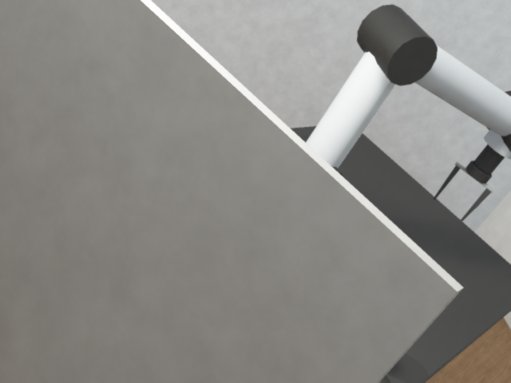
So how far away from us is the surface at (433, 53) in this picture in millimeters? Number only. 1652
Which is at less depth: the surface at (505, 167) or the surface at (332, 205)? surface at (332, 205)
Camera-to-surface at (230, 259) range in millimeters? Number only. 979
Camera-wise, the surface at (398, 96) or the surface at (93, 93), which is closer? surface at (93, 93)
Distance, the surface at (398, 96) to the surface at (505, 167) in millimeters? Number only. 834
Estimate depth: the surface at (43, 354). [millimeters] Number only. 1141
